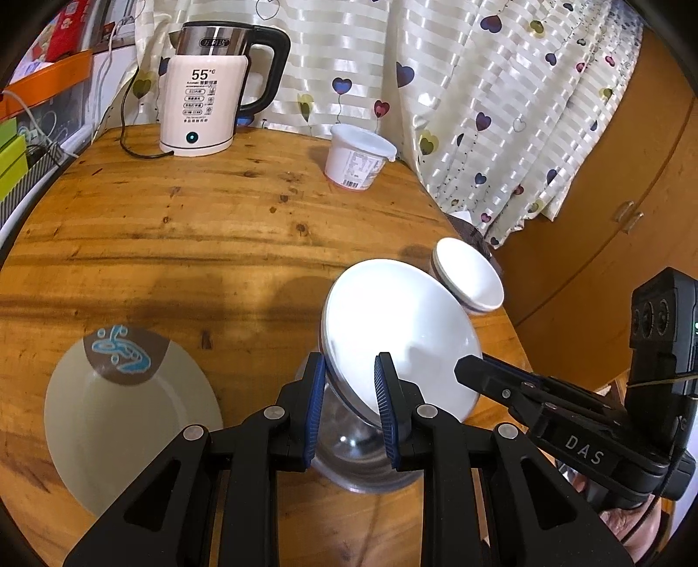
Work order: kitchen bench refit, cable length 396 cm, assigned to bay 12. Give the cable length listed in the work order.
The listed cable length is 396 cm.
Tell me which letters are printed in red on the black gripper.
The letters DAS are white, not red.
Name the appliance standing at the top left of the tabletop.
It is an electric kettle with a black handle.
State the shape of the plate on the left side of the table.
Round and flat
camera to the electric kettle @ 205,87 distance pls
26.8 cm
